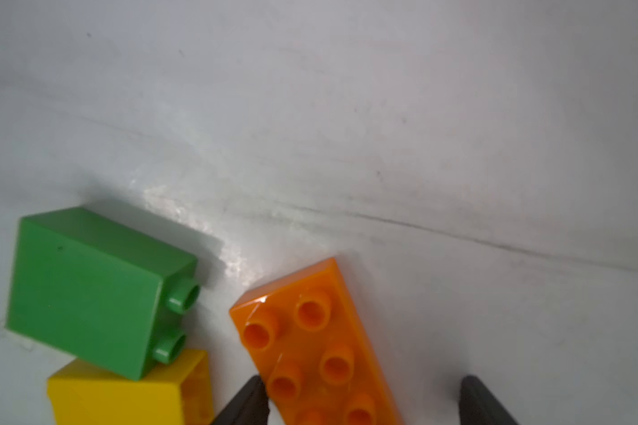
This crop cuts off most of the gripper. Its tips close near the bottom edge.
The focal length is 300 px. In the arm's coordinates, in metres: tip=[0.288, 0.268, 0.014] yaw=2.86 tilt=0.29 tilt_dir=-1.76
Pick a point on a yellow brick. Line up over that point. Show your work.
Yellow brick: pixel (123, 417)
Spot straight below the gripper: (364, 399)
Error right in the picture ≈ -0.069 m
Error up in the picture ≈ 0.001 m
Picture right, in the arm's axes = (cos(yaw), sin(yaw)) = (cos(2.86), sin(2.86)) = (-0.961, 0.278)
Picture up, in the arm's axes = (-sin(yaw), cos(yaw)) = (-0.278, -0.961)
Move = error right × picture right + error up × picture up = -0.069 × (-0.961, 0.278) + 0.001 × (-0.278, -0.961) = (0.066, -0.020) m
New position = tip + move = (0.288, 0.268) + (0.066, -0.020) = (0.354, 0.248) m
Distance to move = √(0.066² + (-0.020)²) = 0.069 m
Lined up to begin with (within 0.02 m)? 0.069 ≥ 0.02, so no
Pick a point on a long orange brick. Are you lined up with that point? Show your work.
Long orange brick: pixel (319, 375)
Spot straight below the gripper: (364, 399)
Error right in the picture ≈ -0.012 m
Error up in the picture ≈ 0.013 m
Picture right, in the arm's axes = (cos(yaw), sin(yaw)) = (cos(2.86), sin(2.86)) = (-0.961, 0.278)
Picture up, in the arm's axes = (-sin(yaw), cos(yaw)) = (-0.278, -0.961)
Move = error right × picture right + error up × picture up = -0.012 × (-0.961, 0.278) + 0.013 × (-0.278, -0.961) = (0.008, -0.016) m
New position = tip + move = (0.288, 0.268) + (0.008, -0.016) = (0.296, 0.252) m
Distance to move = √(0.008² + (-0.016)²) = 0.018 m
Lined up (within 0.02 m)? 0.018 < 0.02, so yes
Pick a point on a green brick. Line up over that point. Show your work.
Green brick: pixel (95, 291)
Spot straight below the gripper: (364, 399)
Error right in the picture ≈ -0.070 m
Error up in the picture ≈ 0.037 m
Picture right, in the arm's axes = (cos(yaw), sin(yaw)) = (cos(2.86), sin(2.86)) = (-0.961, 0.278)
Picture up, in the arm's axes = (-sin(yaw), cos(yaw)) = (-0.278, -0.961)
Move = error right × picture right + error up × picture up = -0.070 × (-0.961, 0.278) + 0.037 × (-0.278, -0.961) = (0.057, -0.055) m
New position = tip + move = (0.288, 0.268) + (0.057, -0.055) = (0.345, 0.213) m
Distance to move = √(0.057² + (-0.055)²) = 0.079 m
Lined up to begin with (within 0.02 m)? 0.079 ≥ 0.02, so no
